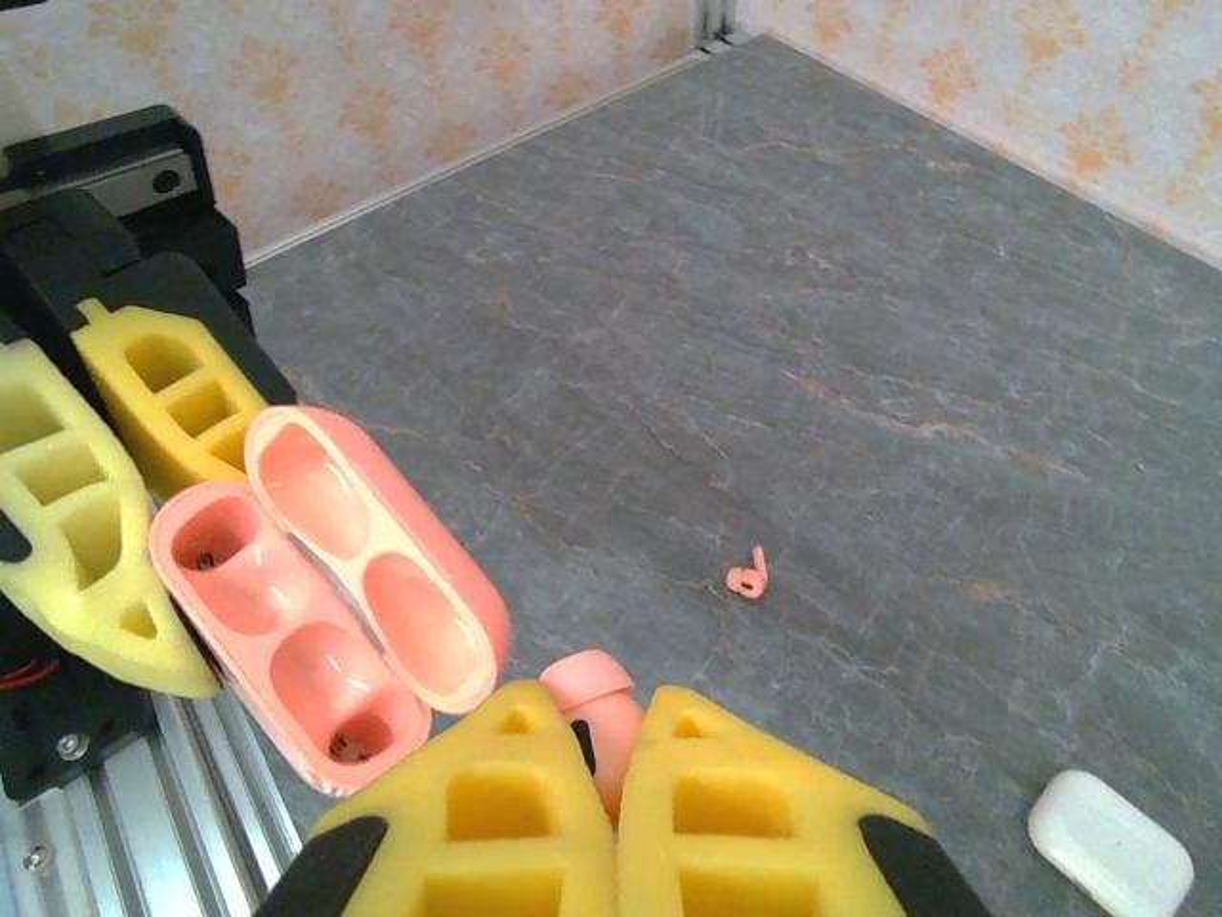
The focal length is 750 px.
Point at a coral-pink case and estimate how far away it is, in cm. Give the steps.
Pixel: (346, 677)
Endpoints: (242, 483), (431, 723)
Span in pixels = √((431 − 242)² + (723 − 483)²) = 305 px
Actual span ≈ 5.4 cm
Depth = focal length × actual span ÷ span in pixels = 750 × 5.4 ÷ 305 = 13.3 cm
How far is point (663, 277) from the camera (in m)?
0.571
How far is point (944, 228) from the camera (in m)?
0.587
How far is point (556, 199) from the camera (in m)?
0.635
